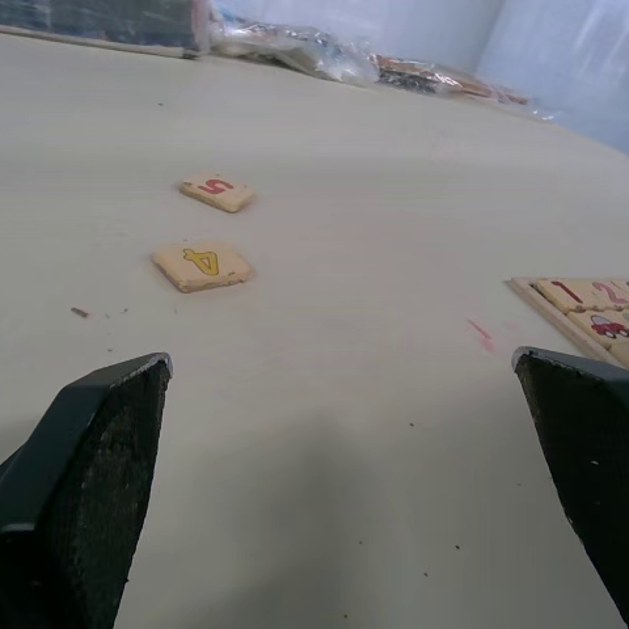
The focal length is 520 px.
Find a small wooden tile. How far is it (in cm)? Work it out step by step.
Pixel: (201, 265)
Edge pixels: (162, 270), (245, 262)
Span in pixels = √((245 - 162)² + (270 - 262)²) = 83 px
Actual span ≈ 3.6 cm
Distance from the camera = focal length × actual span / span in pixels = 520 × 3.6 / 83 = 22.6 cm
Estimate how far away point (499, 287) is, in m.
0.282
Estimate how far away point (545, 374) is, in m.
0.092
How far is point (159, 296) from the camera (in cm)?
19.4
